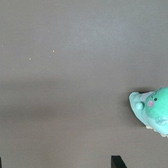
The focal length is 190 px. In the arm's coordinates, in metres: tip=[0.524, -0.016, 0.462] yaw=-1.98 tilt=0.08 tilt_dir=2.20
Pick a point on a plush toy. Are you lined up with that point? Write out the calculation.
Plush toy: at (159, 111)
Spot straight below the gripper: (70, 83)
Error right in the image ≈ 0.229 m
Error up in the image ≈ -0.048 m
Image right, in the arm's axes = (cos(yaw), sin(yaw)) = (cos(-1.98), sin(-1.98)) = (-0.398, -0.917)
Image up, in the arm's axes = (-sin(yaw), cos(yaw)) = (0.917, -0.398)
Move = error right × image right + error up × image up = 0.229 × (-0.398, -0.917) + (-0.048) × (0.917, -0.398) = (-0.135, -0.191) m
Target = tip + move = (0.524, -0.016) + (-0.135, -0.191) = (0.389, -0.207) m
Length of the move = √((-0.135)² + (-0.191)²) = 0.234 m
Lined up (within 0.02 m)? 0.234 ≥ 0.02, so no
